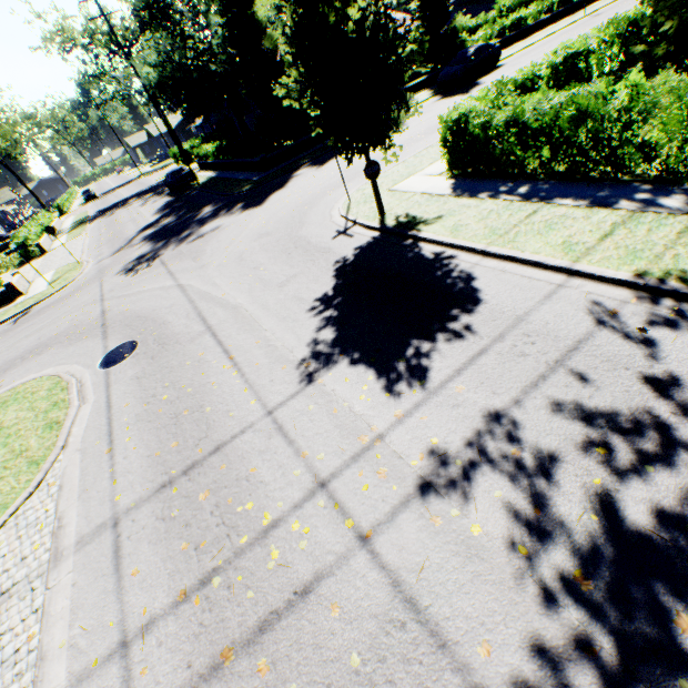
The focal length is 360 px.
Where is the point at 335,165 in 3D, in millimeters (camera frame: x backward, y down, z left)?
(-18243, -9142, 428)

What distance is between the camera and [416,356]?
5.82m

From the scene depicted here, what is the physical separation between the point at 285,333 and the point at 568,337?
203 inches

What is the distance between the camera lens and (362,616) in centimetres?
339

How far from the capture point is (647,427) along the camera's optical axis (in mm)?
3844

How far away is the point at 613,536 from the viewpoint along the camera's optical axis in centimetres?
324

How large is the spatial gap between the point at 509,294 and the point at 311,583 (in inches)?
210

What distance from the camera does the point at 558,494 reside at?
364 centimetres

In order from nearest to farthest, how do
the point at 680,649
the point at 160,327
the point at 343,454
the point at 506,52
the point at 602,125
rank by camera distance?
the point at 680,649
the point at 343,454
the point at 602,125
the point at 160,327
the point at 506,52

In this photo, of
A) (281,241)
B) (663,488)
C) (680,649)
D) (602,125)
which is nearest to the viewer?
(680,649)

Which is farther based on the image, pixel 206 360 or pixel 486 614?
pixel 206 360

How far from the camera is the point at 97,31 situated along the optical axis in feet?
127

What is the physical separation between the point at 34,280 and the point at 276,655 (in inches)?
1047

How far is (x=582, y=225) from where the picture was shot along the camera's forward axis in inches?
272

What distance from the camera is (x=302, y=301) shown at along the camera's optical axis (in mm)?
8520

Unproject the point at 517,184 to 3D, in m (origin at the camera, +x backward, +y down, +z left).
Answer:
(-9.24, -4.13, -4.50)

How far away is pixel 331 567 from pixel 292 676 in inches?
36.1

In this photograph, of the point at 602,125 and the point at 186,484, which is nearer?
the point at 186,484

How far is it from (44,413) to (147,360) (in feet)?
8.20

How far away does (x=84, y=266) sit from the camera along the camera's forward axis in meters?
19.6

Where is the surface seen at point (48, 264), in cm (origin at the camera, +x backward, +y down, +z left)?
(-2454, -551, 2054)

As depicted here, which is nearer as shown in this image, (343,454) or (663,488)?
(663,488)

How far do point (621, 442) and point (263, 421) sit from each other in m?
4.76
